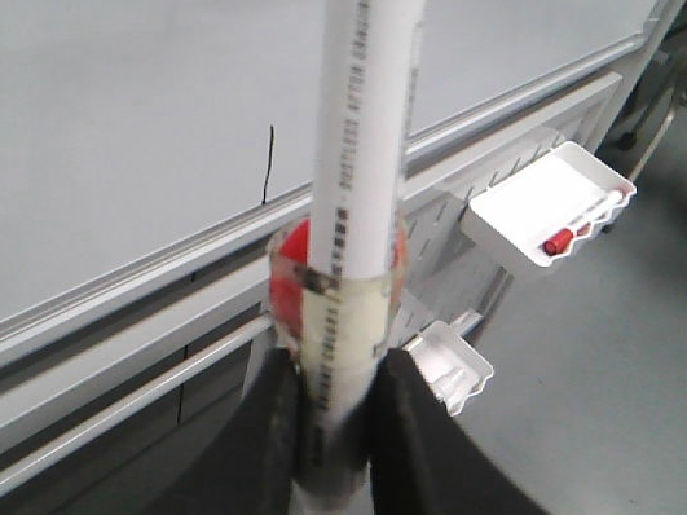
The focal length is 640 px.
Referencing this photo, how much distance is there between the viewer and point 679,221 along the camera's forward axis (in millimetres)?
1953

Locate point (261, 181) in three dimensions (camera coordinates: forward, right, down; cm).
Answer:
(28.9, -3.7, -3.5)

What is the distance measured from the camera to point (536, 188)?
2.021 feet

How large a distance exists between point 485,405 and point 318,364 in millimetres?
1264

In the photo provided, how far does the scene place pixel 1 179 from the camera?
189mm

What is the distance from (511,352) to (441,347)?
0.740 metres

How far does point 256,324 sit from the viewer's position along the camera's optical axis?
39.2cm

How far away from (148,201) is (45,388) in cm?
9.7

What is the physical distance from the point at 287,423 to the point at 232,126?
180 millimetres

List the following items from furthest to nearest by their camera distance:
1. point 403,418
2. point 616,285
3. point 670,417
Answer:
1. point 616,285
2. point 670,417
3. point 403,418

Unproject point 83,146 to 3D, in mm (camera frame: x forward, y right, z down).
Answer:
(203, -83, -35)

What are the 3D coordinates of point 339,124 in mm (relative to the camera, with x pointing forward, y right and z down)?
(97, -1, -20)

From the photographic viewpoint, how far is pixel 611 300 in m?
1.625

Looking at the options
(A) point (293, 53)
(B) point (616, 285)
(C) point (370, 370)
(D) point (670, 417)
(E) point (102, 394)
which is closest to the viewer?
(C) point (370, 370)

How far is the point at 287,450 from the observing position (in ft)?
0.284

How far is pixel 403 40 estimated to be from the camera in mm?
92

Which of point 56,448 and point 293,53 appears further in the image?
point 56,448

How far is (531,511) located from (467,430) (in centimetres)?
124.7

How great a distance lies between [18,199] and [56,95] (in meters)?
0.037

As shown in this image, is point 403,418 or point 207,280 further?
point 207,280

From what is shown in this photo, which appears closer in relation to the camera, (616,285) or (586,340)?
(586,340)

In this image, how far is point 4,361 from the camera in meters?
0.236

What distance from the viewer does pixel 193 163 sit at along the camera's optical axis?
0.812 feet
